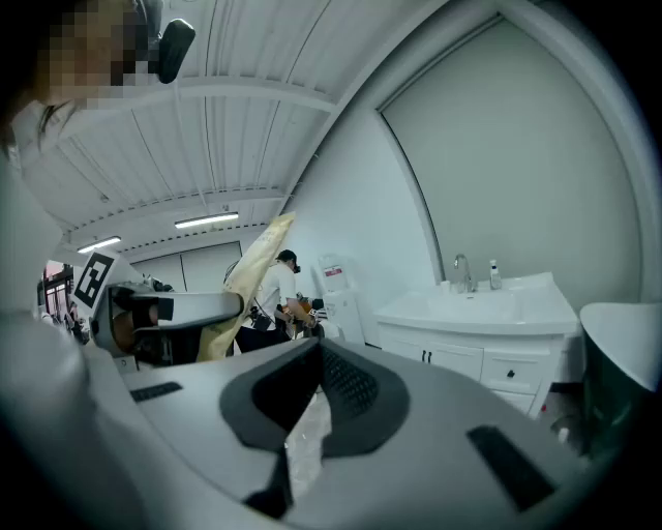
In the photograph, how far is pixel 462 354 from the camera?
1.627ft

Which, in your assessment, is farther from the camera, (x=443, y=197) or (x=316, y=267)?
(x=316, y=267)

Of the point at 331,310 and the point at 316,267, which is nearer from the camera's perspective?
the point at 331,310

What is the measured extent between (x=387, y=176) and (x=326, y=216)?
1032 millimetres

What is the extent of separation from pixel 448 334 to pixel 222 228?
468.8cm

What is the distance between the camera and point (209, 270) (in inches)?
135.45

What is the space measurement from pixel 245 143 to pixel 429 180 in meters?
1.96

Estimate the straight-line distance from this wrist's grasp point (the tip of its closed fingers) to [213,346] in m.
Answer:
0.10

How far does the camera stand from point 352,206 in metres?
1.58

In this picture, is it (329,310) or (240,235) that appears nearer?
(329,310)

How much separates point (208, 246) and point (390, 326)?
448.6 cm

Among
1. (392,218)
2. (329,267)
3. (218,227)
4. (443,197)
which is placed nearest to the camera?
(443,197)

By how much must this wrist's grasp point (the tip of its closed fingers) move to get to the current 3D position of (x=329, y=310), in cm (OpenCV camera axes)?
(0.5, 49.4, 170.9)

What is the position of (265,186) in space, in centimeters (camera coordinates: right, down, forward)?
(-113.2, -136.3, 247.9)

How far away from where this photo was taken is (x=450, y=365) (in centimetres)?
54.3

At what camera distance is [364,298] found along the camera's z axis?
170.5 cm

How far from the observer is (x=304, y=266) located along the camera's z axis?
2.99 m

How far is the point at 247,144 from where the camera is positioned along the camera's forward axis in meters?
1.46

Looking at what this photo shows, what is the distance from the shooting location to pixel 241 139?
1345 mm

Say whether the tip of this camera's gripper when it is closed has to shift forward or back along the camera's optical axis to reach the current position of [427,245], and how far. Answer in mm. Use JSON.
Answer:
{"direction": "forward", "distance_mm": 908}

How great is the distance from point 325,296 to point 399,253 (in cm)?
100.0

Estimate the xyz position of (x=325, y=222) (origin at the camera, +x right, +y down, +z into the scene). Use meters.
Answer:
(-0.058, -0.572, 2.077)

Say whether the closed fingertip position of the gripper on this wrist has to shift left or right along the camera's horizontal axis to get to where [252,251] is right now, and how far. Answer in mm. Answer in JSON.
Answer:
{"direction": "left", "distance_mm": 86}

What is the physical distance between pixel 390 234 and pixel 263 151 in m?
1.85

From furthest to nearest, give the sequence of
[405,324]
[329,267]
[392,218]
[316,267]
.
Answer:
[316,267] → [329,267] → [392,218] → [405,324]

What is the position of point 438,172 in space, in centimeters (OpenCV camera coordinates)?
(81.1, -68.7, 93.1)

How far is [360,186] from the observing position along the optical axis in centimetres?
142.9
